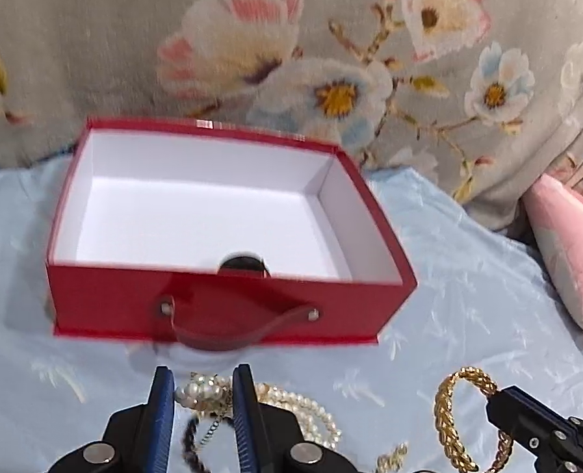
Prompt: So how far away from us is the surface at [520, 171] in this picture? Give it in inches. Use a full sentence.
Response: Seen from the camera, the surface at [520, 171] lies at a depth of 27.6 inches.

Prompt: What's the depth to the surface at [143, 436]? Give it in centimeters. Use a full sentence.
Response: The range from the camera to the surface at [143, 436] is 7.3 centimeters.

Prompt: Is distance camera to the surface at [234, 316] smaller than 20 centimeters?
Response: no

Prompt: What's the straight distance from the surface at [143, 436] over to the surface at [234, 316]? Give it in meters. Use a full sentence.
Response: The distance separating the surface at [143, 436] and the surface at [234, 316] is roughly 0.263 meters.

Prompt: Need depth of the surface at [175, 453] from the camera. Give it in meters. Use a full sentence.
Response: The distance from the camera to the surface at [175, 453] is 0.250 meters.

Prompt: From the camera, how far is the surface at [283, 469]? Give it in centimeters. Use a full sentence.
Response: Relative to the camera, the surface at [283, 469] sits at a depth of 7.3 centimeters.

